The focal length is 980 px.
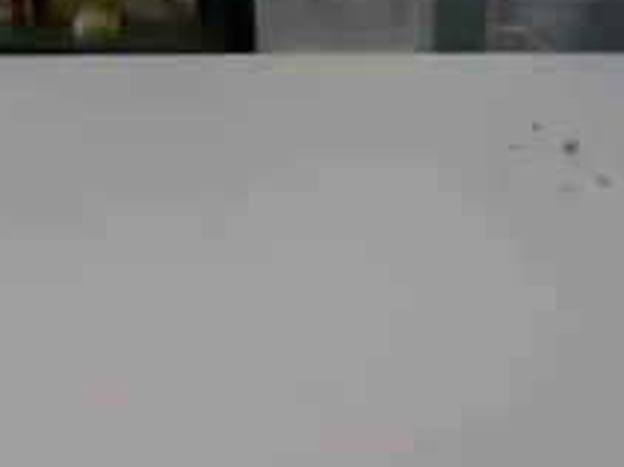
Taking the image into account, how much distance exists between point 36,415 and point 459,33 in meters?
1.74

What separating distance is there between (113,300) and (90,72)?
0.953 ft

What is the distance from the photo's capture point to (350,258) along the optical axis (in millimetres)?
442

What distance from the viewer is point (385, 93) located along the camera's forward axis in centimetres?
61.5

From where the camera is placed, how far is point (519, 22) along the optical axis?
1.95m

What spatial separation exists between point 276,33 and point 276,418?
135.9 cm

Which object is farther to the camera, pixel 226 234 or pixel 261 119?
pixel 261 119

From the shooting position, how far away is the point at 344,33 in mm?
1651

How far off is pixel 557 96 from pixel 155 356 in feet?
1.09

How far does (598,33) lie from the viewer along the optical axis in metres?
1.95

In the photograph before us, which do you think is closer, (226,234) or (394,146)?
(226,234)

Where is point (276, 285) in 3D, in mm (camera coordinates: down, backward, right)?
(23, -422, -16)

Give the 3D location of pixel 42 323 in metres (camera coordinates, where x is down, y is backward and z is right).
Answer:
(0.037, -0.398, -0.112)

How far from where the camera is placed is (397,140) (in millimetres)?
552

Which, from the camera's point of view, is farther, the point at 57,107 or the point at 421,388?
the point at 57,107

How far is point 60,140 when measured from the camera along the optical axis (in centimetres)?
56.2

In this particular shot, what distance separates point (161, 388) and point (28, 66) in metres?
0.39

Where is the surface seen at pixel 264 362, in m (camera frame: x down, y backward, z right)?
(0.050, -0.374, -0.019)

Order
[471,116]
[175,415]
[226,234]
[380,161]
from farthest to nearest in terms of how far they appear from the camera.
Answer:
[471,116]
[380,161]
[226,234]
[175,415]

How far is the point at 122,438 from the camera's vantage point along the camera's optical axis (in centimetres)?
33.4

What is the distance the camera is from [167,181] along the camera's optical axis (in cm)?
51.2

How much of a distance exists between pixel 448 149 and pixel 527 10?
148.9cm

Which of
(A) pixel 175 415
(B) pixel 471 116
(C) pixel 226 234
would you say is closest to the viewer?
(A) pixel 175 415
